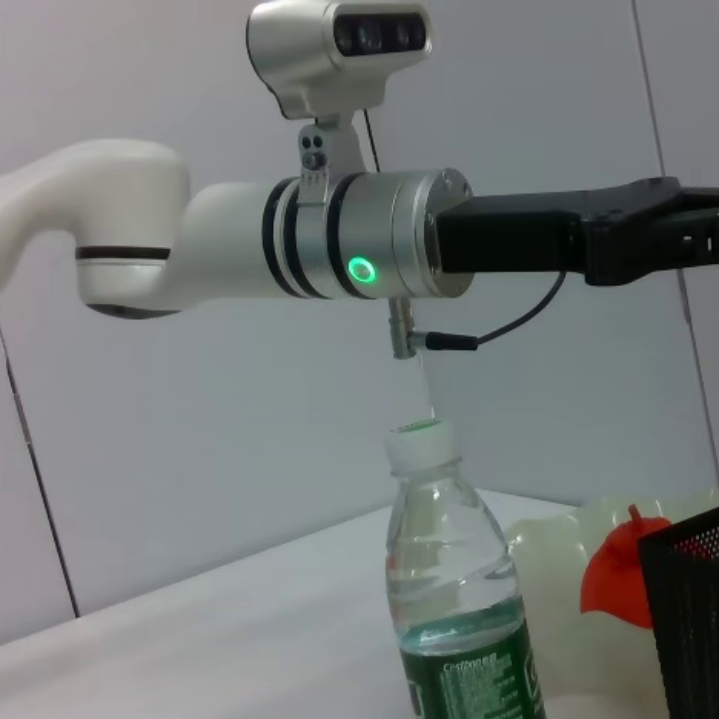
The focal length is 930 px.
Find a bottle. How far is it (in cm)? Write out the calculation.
Location: (455, 603)
Opposite edges: (388, 600), (516, 572)
Apparent size = sqrt((516 - 388)^2 + (600 - 572)^2) = 131 px
Actual size: about 5.8 cm
Distance = focal length * actual size / apparent size = 930 * 5.8 / 131 = 41.2 cm
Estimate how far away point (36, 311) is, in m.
0.852
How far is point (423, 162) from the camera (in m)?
0.937
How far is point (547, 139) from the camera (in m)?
0.771
